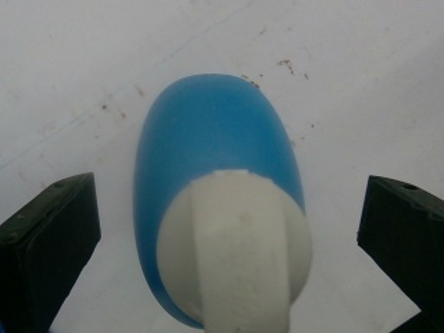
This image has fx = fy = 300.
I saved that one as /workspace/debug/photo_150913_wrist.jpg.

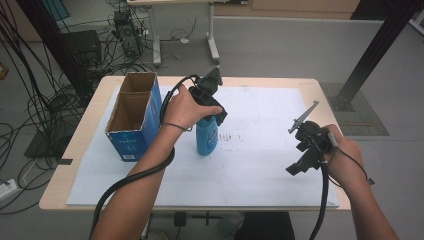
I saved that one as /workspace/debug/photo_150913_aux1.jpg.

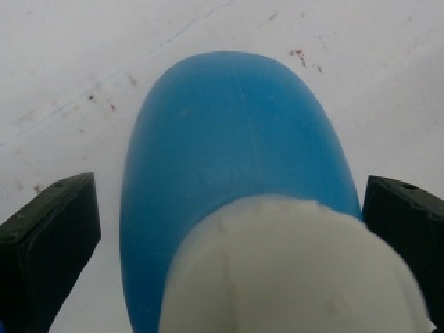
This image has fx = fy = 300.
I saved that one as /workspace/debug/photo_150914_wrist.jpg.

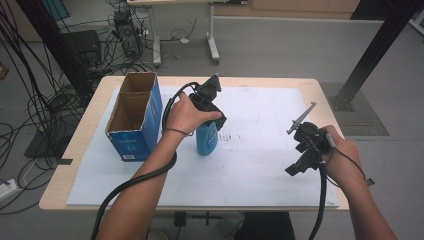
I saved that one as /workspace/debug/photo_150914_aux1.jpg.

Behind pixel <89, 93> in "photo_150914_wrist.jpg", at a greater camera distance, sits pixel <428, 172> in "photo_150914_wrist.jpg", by 4.0 centimetres.
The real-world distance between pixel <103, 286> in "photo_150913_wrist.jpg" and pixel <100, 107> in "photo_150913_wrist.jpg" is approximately 14.8 centimetres.
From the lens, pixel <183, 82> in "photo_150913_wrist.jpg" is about 23.7 centimetres away.
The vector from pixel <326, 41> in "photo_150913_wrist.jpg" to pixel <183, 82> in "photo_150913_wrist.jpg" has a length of 12.6 centimetres.
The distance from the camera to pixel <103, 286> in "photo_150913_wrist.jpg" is 24.1 centimetres.
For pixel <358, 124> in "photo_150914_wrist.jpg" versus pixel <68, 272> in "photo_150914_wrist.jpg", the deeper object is pixel <358, 124> in "photo_150914_wrist.jpg".
